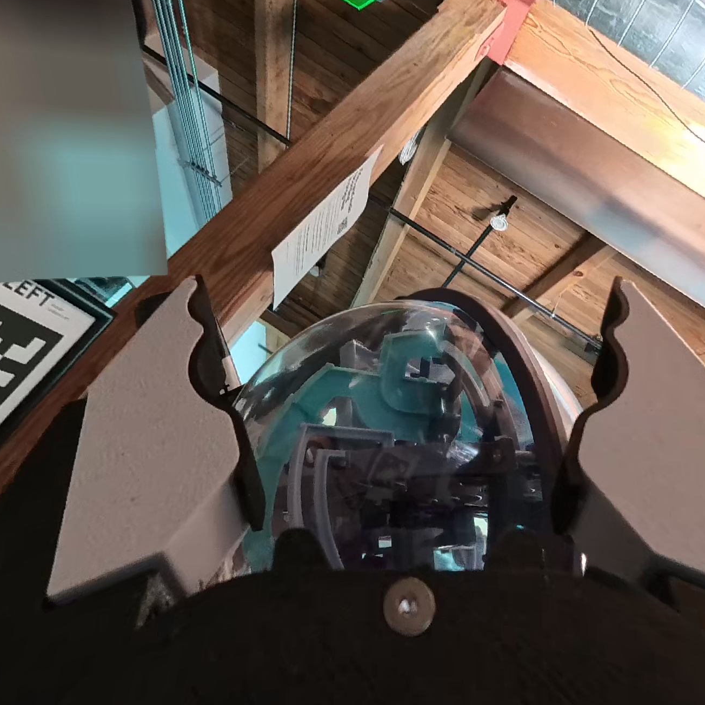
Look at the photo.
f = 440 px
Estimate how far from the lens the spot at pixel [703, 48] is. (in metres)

I'd estimate 1.03 metres.

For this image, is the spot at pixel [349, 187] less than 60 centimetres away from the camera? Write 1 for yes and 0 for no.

0

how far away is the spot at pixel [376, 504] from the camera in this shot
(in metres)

It's about 0.14 metres away.

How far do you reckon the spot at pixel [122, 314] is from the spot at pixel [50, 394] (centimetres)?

My estimate is 17 centimetres.

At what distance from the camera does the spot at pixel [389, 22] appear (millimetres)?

Around 2272 millimetres.

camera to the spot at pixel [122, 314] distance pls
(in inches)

About 34 inches from the camera.

